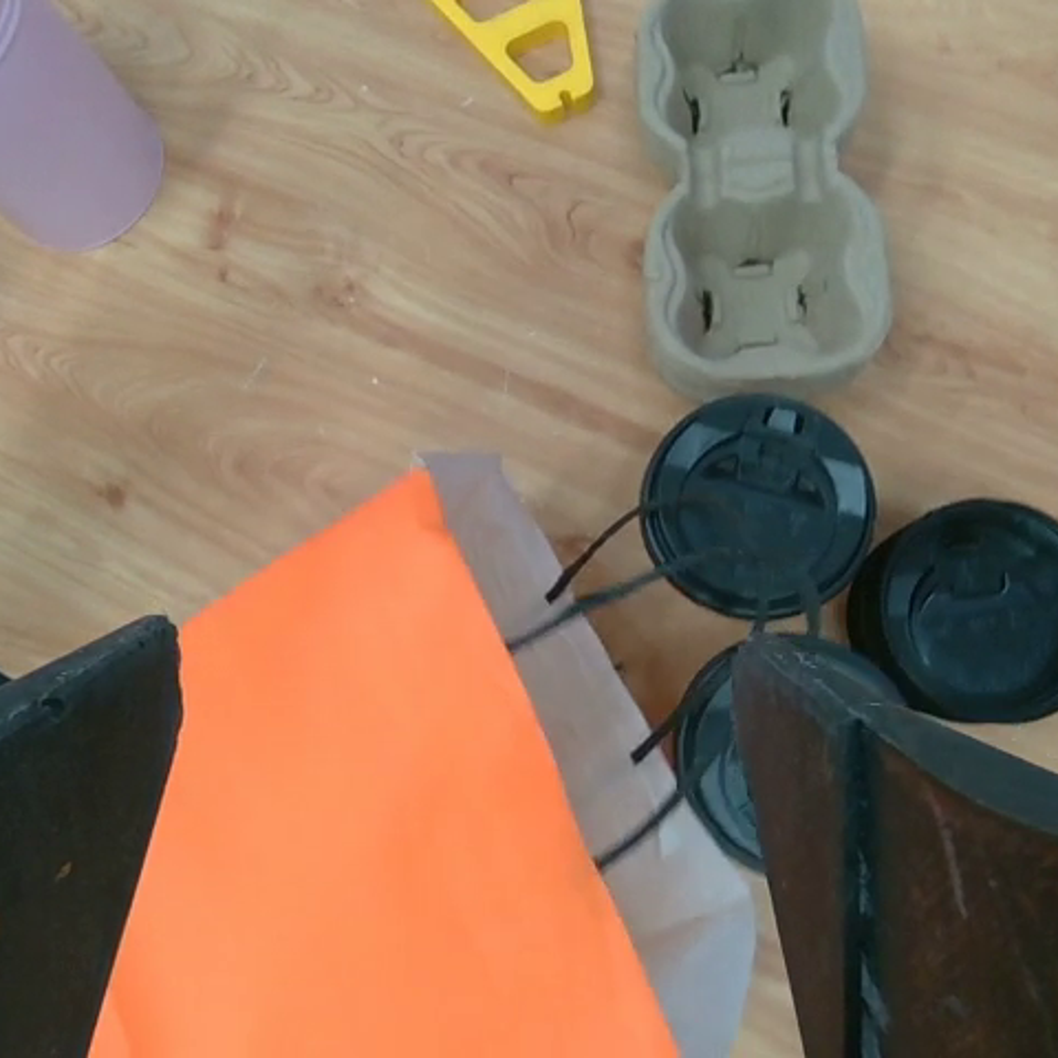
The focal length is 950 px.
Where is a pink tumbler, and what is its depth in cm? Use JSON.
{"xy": [16, 111], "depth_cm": 45.9}
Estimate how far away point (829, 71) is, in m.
0.441
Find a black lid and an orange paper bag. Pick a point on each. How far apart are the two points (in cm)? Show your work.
Black lid: at (757, 479), depth ~ 36.5 cm
Orange paper bag: at (309, 836), depth ~ 34.8 cm
Difference in the image plane ~ 21.5 cm
Depth difference = 36.5 - 34.8 = 1.7 cm
Straight-line distance = sqrt(difference in the image plane**2 + depth difference**2) = sqrt(21.5**2 + 1.7**2) = 21.6 cm
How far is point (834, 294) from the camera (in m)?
0.431
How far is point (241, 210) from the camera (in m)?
0.556
